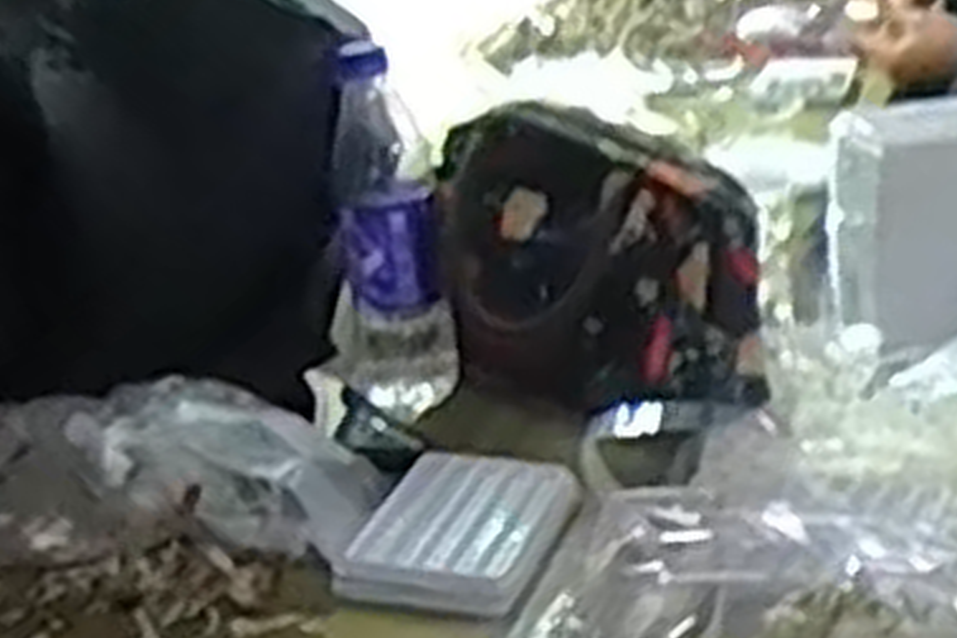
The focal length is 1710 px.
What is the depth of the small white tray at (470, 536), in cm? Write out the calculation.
Edge pixels: (332, 588), (578, 484)
Physical size ≈ 14.2 cm
Size in pixels = √((578 - 332)² + (588 - 484)²) = 267 px
Distance = focal length × physical size / size in pixels = 1710 × 14.2 / 267 = 90.9 cm
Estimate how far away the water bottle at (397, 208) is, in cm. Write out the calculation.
Edge pixels: (387, 55), (392, 419)
Physical size ≈ 23.4 cm
Size in pixels = √((392 - 387)² + (419 - 55)²) = 364 px
Distance = focal length × physical size / size in pixels = 1710 × 23.4 / 364 = 109.9 cm
